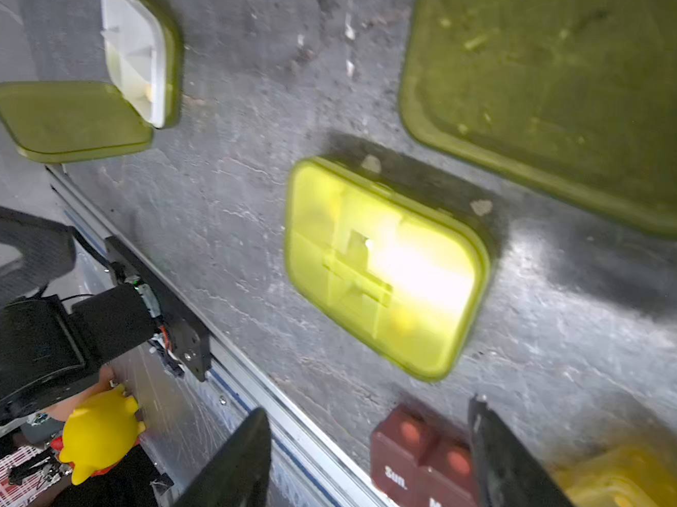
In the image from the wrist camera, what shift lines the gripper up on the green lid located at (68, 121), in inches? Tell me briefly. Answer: Go 7.6 in to the left and 1.9 in up.
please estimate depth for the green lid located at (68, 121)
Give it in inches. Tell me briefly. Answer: Estimated at 8.4 in.
